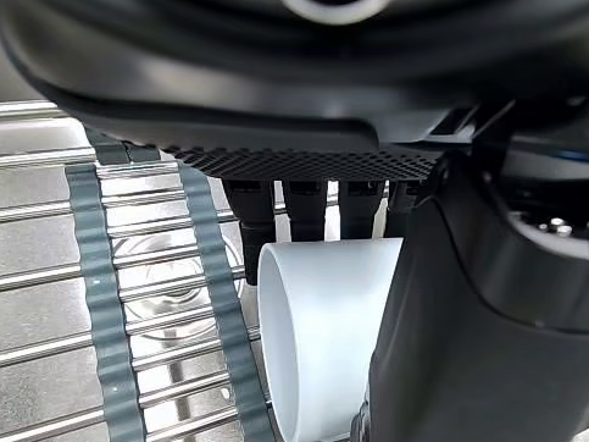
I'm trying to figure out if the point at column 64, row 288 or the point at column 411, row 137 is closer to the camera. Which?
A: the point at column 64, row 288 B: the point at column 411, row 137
B
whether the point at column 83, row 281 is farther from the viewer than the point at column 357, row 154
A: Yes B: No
A
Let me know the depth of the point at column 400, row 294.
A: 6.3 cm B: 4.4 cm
A
